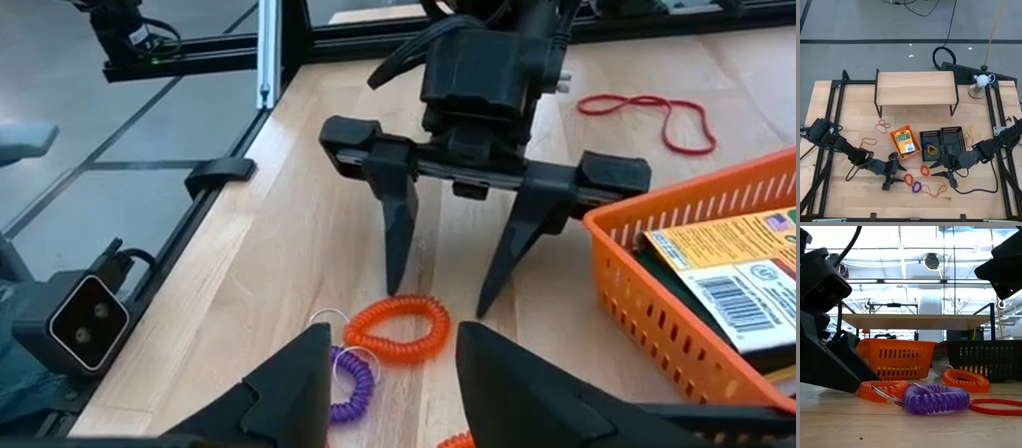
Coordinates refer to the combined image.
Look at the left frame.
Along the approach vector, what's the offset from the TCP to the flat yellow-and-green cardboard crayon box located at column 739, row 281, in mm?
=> 92
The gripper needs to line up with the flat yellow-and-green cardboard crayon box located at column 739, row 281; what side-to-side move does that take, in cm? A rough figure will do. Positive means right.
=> +16
